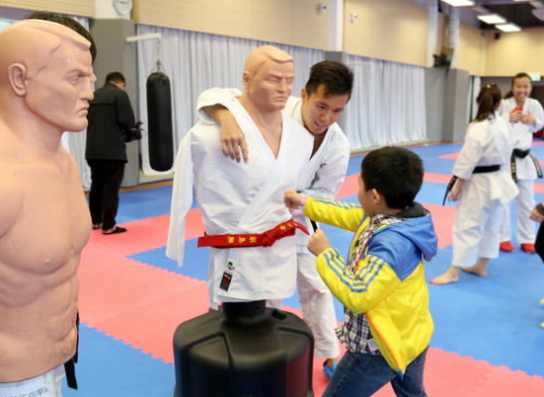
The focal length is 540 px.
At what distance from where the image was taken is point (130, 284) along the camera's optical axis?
370 cm

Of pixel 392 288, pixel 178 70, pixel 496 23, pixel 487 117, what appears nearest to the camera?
pixel 392 288

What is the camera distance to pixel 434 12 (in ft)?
47.2

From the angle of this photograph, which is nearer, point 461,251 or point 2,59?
point 2,59

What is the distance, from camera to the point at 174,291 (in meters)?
3.59

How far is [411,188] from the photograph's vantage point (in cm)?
155

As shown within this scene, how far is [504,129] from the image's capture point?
3.84m

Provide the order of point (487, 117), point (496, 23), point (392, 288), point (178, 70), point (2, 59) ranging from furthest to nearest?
1. point (496, 23)
2. point (178, 70)
3. point (487, 117)
4. point (392, 288)
5. point (2, 59)

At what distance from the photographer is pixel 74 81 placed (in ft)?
3.57

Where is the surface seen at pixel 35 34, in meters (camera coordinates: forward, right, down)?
(1.03, -0.45, -0.31)

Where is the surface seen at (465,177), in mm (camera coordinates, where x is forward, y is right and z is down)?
(3844, 1393, -153)

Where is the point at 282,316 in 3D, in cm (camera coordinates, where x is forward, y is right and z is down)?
(214, 4, 47)

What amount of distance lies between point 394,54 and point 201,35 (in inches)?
255

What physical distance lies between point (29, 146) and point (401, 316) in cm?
111

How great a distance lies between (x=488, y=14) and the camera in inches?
567

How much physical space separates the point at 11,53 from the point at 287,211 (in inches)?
43.9

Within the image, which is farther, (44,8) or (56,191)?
(44,8)

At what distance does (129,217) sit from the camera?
5.69 meters

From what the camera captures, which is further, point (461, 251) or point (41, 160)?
point (461, 251)

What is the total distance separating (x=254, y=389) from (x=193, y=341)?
0.29 m

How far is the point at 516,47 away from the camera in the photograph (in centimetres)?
1765

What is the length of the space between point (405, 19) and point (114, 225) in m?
10.7

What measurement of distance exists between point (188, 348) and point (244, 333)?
0.21 m
